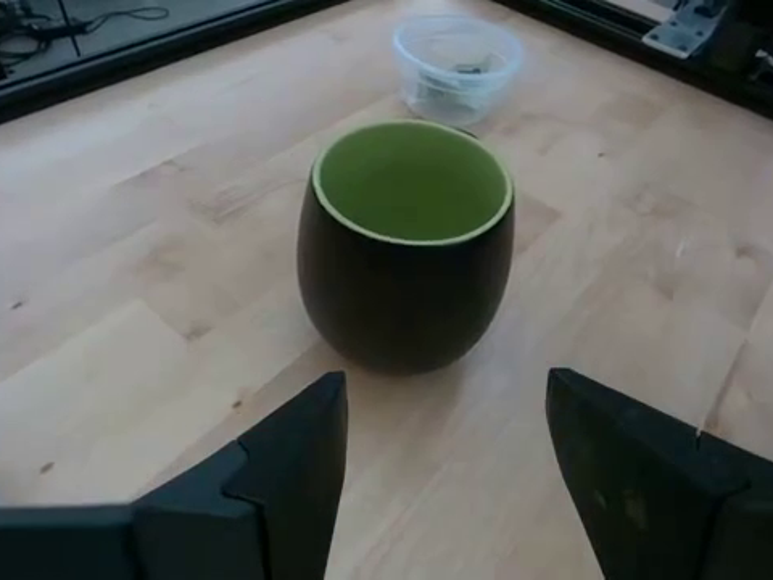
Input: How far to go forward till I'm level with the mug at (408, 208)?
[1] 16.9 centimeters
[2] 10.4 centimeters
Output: 1
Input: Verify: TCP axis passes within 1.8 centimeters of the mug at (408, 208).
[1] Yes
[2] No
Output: 1
